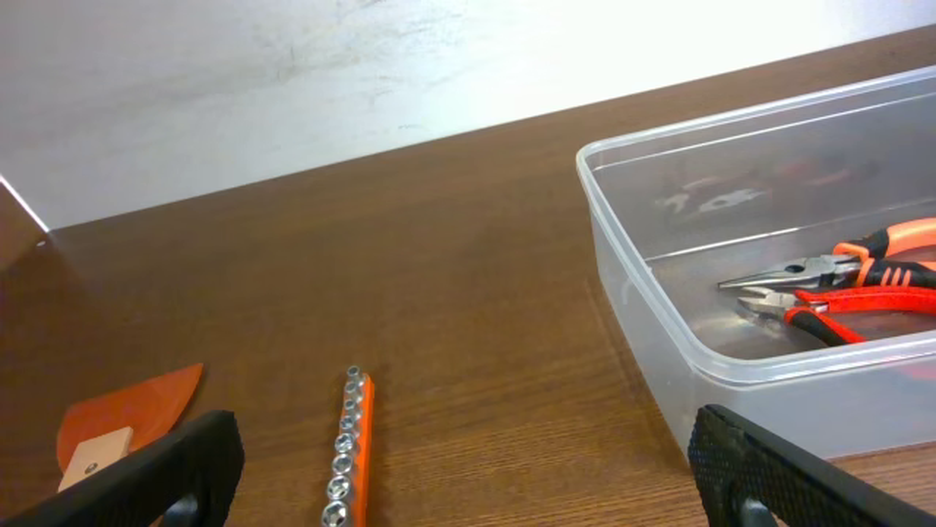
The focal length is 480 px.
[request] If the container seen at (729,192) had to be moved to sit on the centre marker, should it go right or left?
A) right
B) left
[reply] B
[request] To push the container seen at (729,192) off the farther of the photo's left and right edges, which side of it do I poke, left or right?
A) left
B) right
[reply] B
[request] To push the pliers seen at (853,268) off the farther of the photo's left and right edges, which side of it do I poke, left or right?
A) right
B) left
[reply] A
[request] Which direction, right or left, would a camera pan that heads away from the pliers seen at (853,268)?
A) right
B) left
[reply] B
